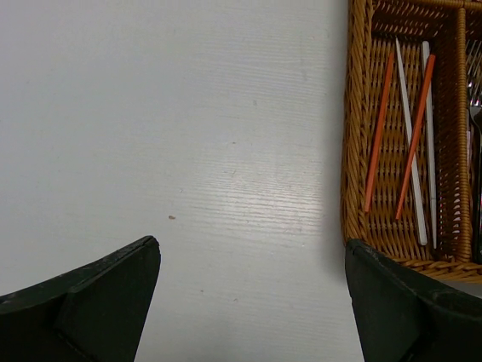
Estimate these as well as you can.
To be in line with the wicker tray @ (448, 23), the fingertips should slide 0.20 metres right.
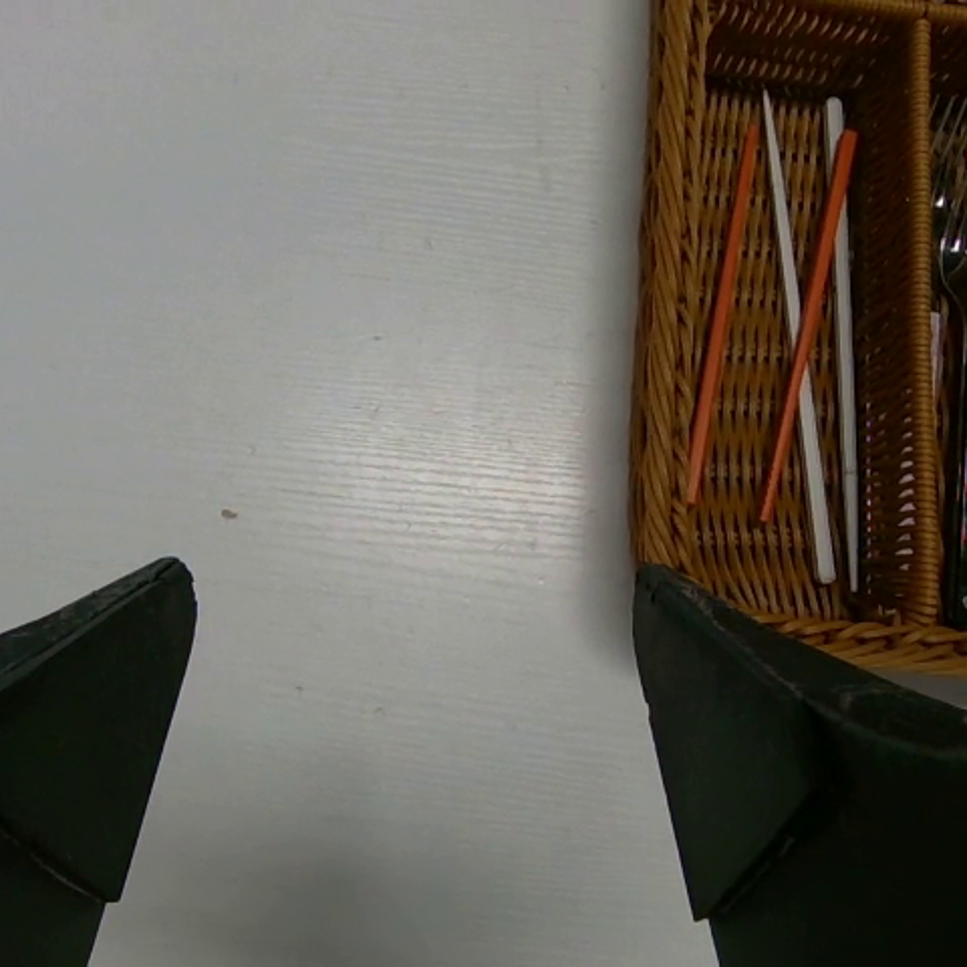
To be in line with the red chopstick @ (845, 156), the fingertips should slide 0.19 metres right.
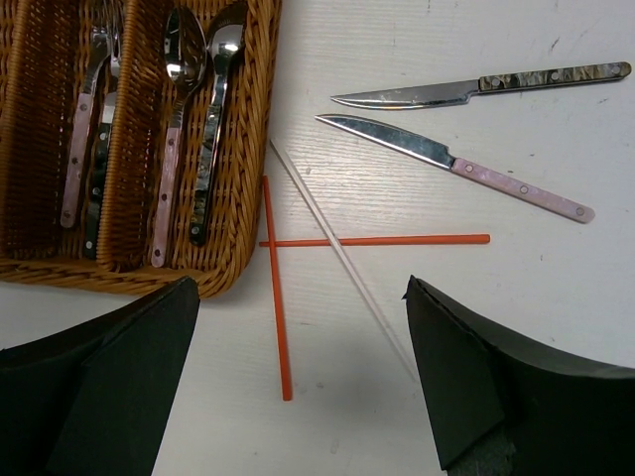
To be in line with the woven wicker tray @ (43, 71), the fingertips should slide 0.22 metres left.
